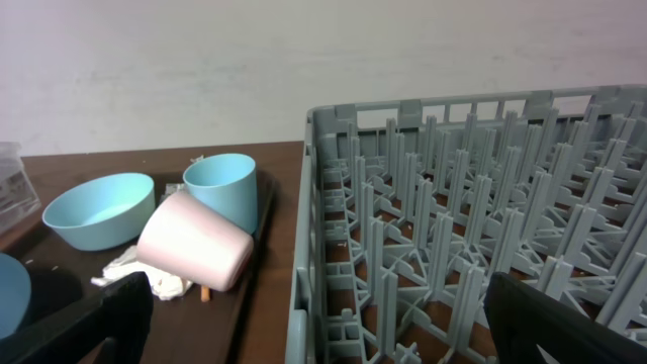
The physical width of the pink cup located at column 194, row 246 comes out to 6.4 cm.
The estimated length of the pink cup located at column 194, row 246 is 9.0 cm.
The camera is separated from the pink cup located at column 194, row 246 by 28.8 cm.
